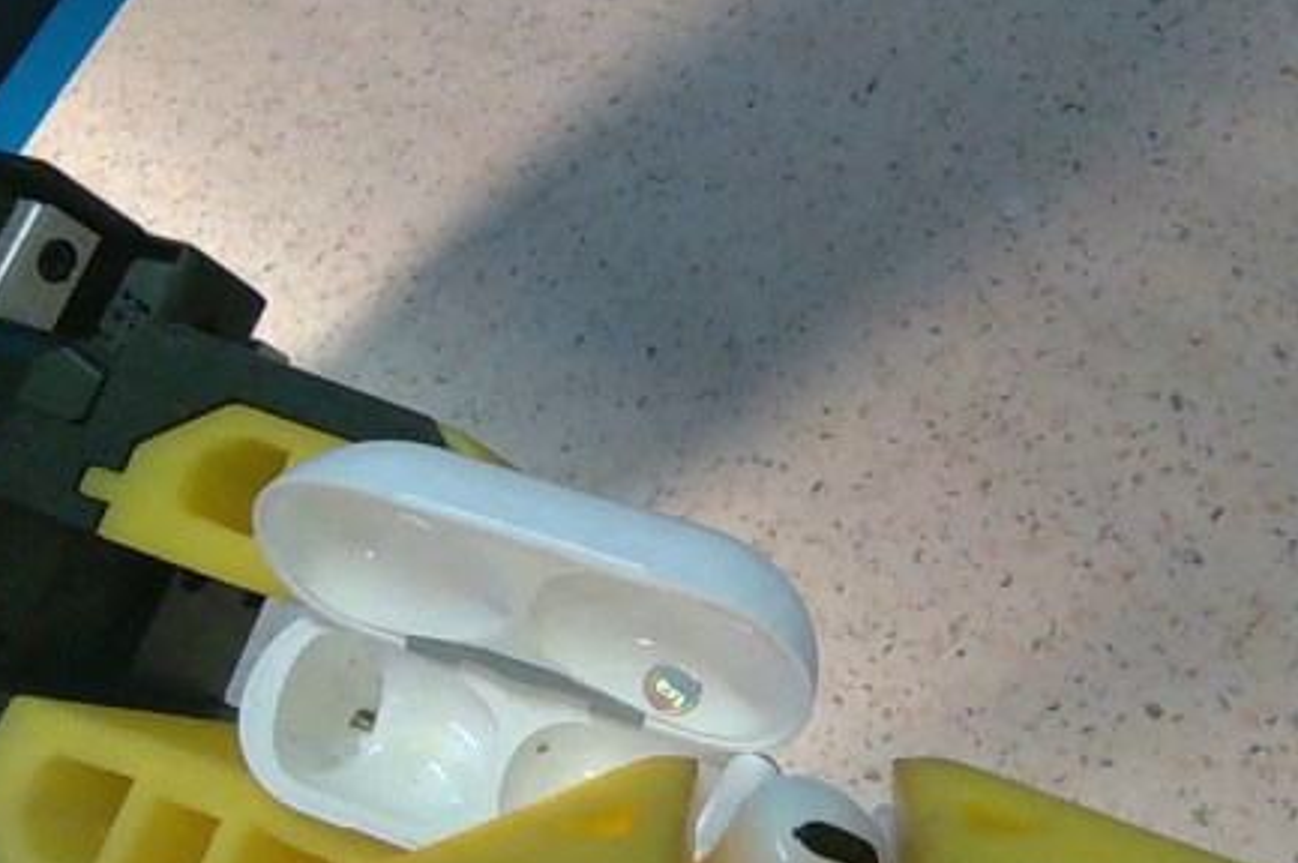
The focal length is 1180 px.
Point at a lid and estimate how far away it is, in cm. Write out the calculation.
Position in the image: (412, 543)
Edge pixels: (268, 488), (818, 677)
Span in pixels = √((818 - 268)² + (677 - 488)²) = 582 px
Physical span ≈ 5.8 cm
Depth = focal length × physical span / span in pixels = 1180 × 5.8 / 582 = 11.8 cm
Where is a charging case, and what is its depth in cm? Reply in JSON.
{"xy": [508, 633], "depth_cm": 11.9}
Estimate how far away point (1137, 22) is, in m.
0.33
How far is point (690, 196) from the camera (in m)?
0.38
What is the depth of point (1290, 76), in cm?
30.3
